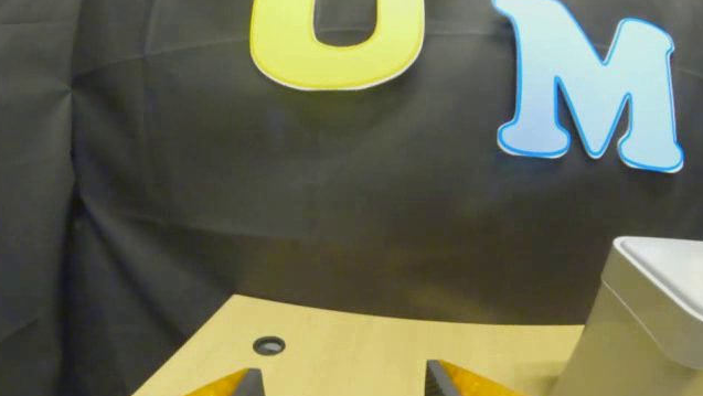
Operator: what depth is point (94, 394) at
Give it in metres. Round it.
Robot: That's 0.71 m.
Operator: How far do you reckon point (385, 371) is from point (403, 186), in metres? Round it.
Robot: My estimate is 0.37 m.
Operator: What's the depth to point (403, 186), in metres? Round it.
Robot: Close to 0.62 m.
